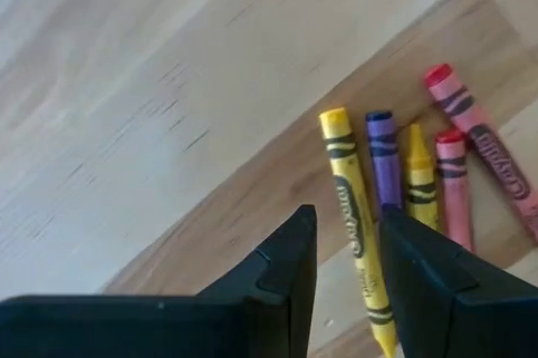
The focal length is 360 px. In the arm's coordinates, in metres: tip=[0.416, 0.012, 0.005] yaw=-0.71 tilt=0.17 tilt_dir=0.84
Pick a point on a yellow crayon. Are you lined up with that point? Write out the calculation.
Yellow crayon: at (342, 180)
Where the gripper would land: (348, 214)
Offset right in the picture: about -0.002 m
Offset up in the picture: about 0.011 m
Picture right, in the arm's axes = (cos(yaw), sin(yaw)) = (cos(-0.71), sin(-0.71)) = (0.758, -0.652)
Picture up, in the arm's axes = (-sin(yaw), cos(yaw)) = (0.652, 0.758)
Move = offset right * picture right + offset up * picture up = -0.002 * (0.758, -0.652) + 0.011 * (0.652, 0.758) = (0.006, 0.010) m
Goal = tip + move = (0.416, 0.012) + (0.006, 0.010) = (0.422, 0.022) m
Distance to move = sqrt(0.006^2 + 0.010^2) = 0.012 m
Lined up (within 0.02 m)? 0.012 < 0.02, so yes
